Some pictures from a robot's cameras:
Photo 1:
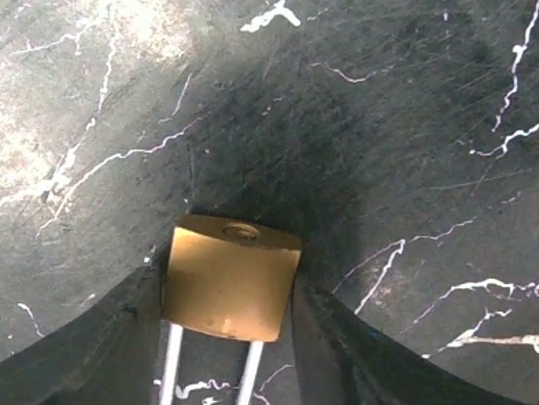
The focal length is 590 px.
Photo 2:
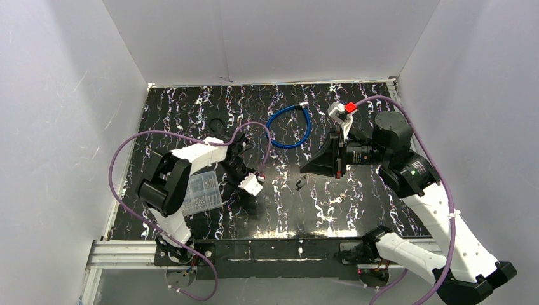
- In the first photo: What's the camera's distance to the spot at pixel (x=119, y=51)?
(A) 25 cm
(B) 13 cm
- B
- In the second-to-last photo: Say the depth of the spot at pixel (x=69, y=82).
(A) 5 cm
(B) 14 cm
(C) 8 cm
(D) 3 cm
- B
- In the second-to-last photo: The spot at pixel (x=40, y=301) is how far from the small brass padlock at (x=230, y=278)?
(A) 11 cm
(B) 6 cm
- B
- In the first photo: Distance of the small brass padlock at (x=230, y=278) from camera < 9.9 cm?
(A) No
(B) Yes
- A
